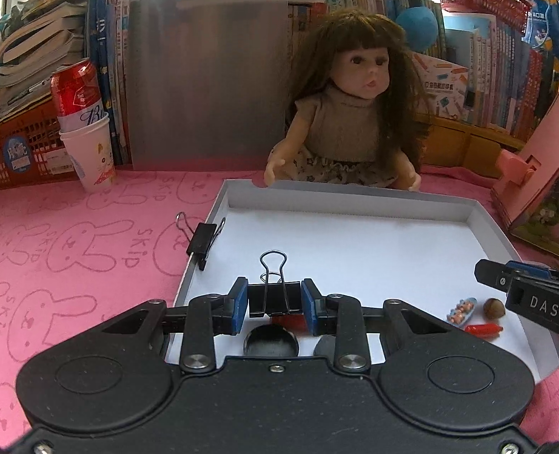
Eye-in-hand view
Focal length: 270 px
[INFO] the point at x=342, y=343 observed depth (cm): 7.0
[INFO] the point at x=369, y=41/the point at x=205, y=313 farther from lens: point at x=369, y=41
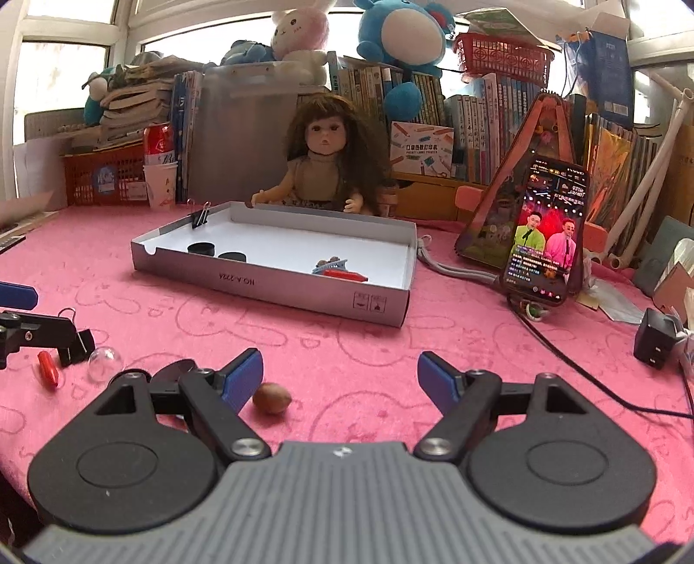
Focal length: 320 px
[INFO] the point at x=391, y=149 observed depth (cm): 56.4
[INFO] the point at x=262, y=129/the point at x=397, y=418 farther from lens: point at x=262, y=129
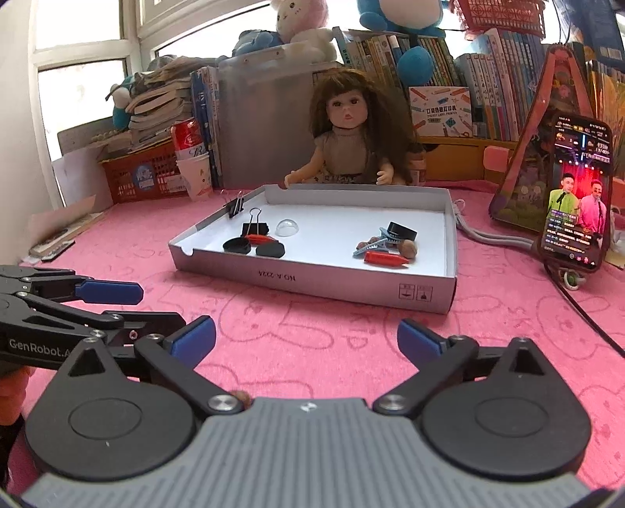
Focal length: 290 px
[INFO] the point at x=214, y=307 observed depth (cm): 25.7
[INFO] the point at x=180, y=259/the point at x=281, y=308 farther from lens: point at x=180, y=259
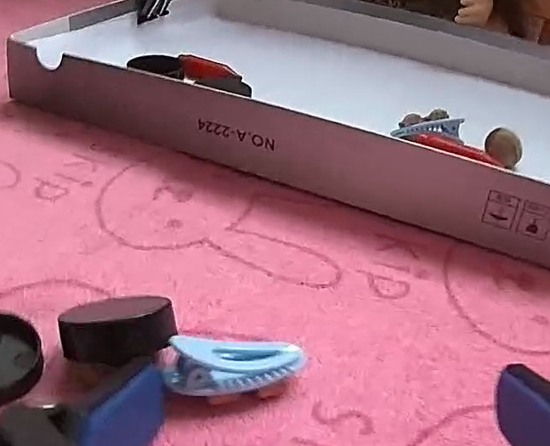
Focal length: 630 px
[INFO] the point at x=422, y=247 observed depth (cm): 24.2
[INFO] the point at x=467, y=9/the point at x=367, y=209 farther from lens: point at x=467, y=9
